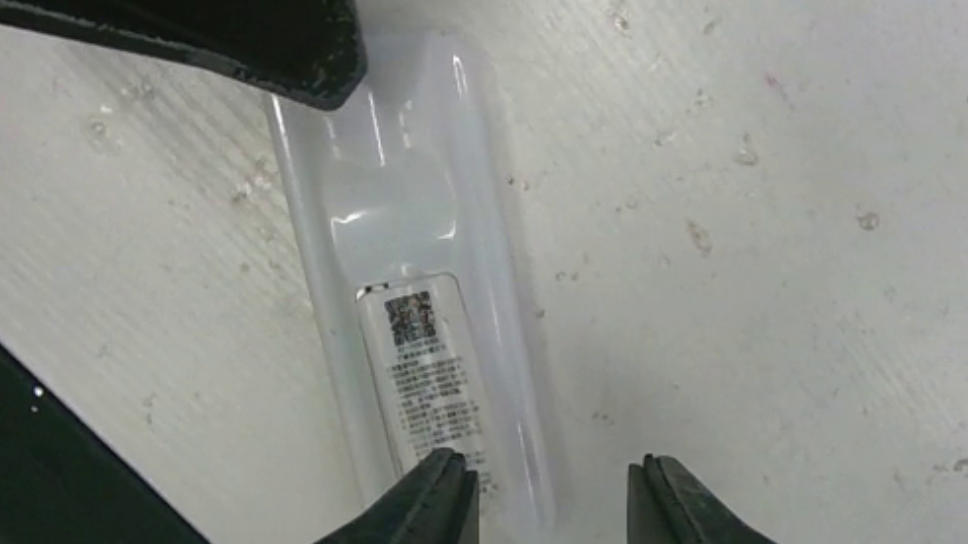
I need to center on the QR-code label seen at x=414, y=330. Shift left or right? The QR-code label seen at x=414, y=330? left.
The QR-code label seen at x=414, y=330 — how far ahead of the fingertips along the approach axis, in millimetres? 53 mm in the pointing direction.
